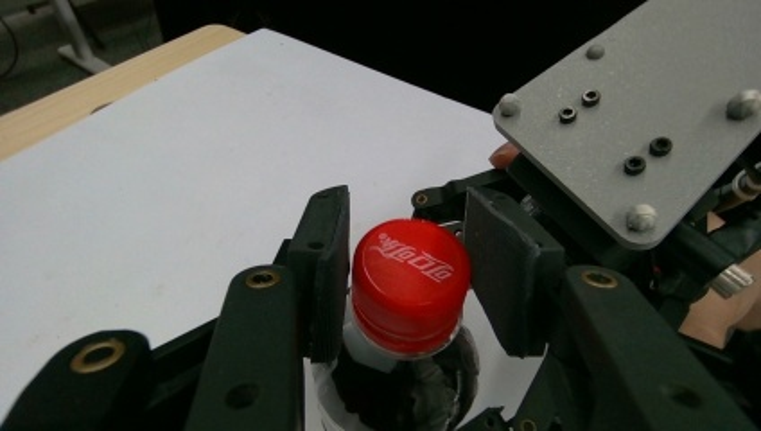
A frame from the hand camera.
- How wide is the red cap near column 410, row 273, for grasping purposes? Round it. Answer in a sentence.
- The real width of the red cap near column 410, row 273 is roughly 0.03 m.
